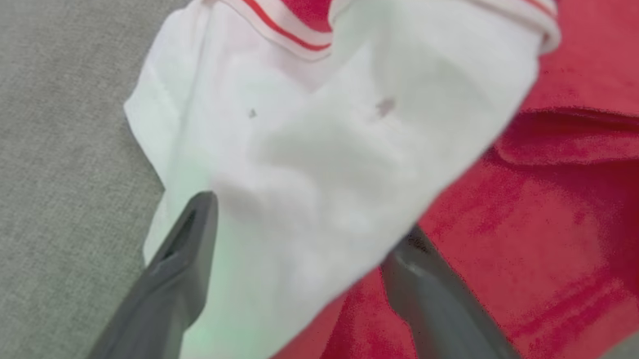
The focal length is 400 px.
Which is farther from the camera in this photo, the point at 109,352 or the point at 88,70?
the point at 88,70

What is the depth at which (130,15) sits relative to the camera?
0.586 ft

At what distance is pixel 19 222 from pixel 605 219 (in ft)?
0.680

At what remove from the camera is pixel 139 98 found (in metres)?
0.152

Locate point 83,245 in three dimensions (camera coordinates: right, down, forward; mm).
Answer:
(-85, 24, 141)

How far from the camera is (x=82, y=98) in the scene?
6.46 inches

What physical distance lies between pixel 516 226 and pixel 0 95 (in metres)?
0.221

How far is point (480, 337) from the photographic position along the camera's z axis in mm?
66

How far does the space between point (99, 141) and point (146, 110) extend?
25 millimetres

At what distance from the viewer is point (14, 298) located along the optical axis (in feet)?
0.450

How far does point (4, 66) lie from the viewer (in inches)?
6.99

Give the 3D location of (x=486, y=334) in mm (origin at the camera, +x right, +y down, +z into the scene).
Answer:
(26, 24, 67)

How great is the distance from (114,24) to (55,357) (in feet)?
0.463

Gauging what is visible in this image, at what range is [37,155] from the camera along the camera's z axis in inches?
6.16

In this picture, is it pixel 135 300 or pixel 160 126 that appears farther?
pixel 160 126

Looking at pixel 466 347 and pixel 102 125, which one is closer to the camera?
pixel 466 347

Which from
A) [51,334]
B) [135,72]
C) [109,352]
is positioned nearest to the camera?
[109,352]

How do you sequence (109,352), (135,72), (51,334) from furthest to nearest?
(135,72), (51,334), (109,352)

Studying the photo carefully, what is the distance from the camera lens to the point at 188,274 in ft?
0.257

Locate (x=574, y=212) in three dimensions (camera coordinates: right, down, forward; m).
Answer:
(0.084, 0.011, 0.138)

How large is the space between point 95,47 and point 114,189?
0.075m

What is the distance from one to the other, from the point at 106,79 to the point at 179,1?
50 millimetres

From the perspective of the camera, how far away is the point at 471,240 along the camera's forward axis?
5.40 inches
